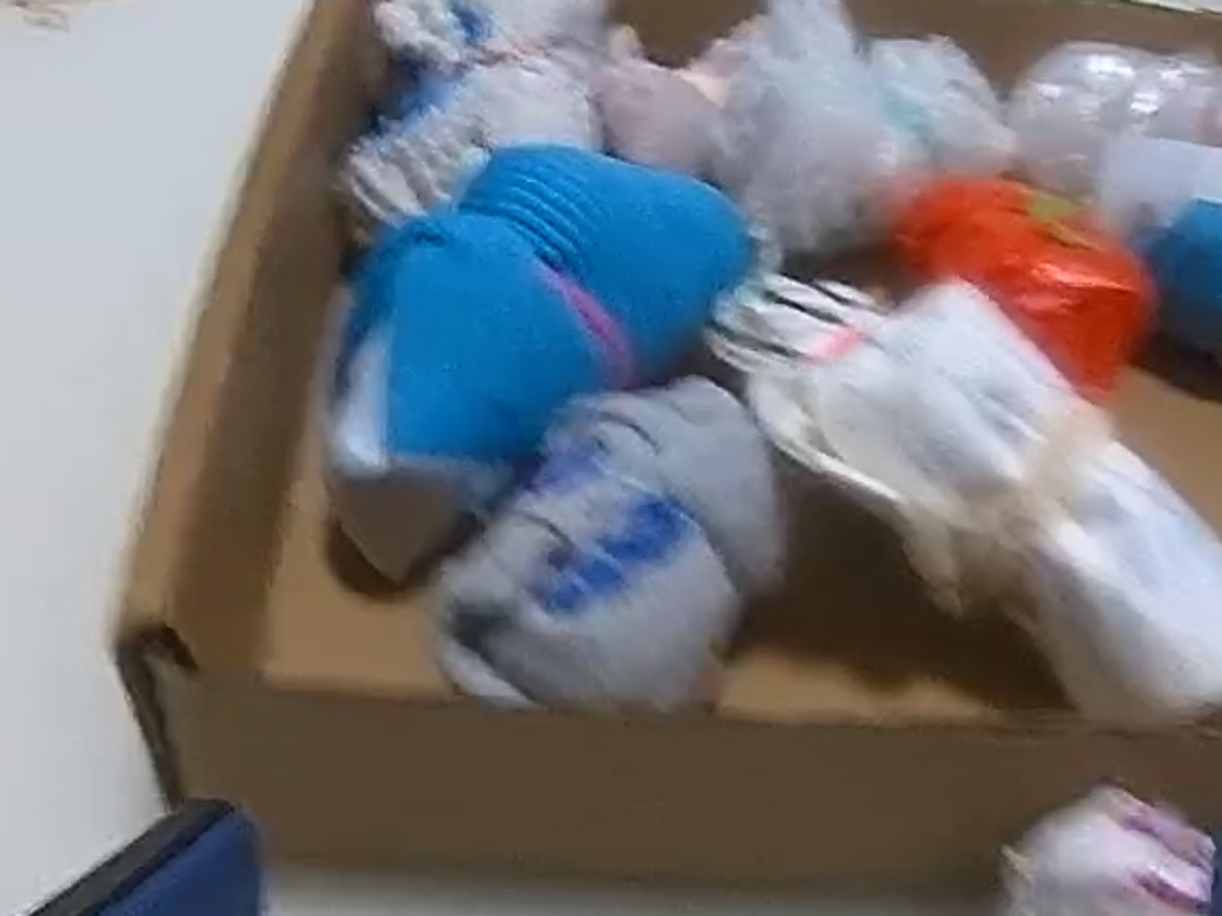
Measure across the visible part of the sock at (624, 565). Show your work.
True span ≈ 4.0 cm
Opposite edges: (526, 488), (727, 645)
Span in pixels = √((727 − 526)² + (645 − 488)²) = 255 px
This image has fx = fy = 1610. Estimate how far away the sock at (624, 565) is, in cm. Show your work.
Depth = focal length × true span ÷ span in pixels = 1610 × 4.0 ÷ 255 = 25.3 cm
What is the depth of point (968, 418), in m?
0.255
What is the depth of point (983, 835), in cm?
23.3
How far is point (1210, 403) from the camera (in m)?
0.344
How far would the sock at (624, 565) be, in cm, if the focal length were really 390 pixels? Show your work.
Depth = focal length × true span ÷ span in pixels = 390 × 4.0 ÷ 255 = 6.1 cm
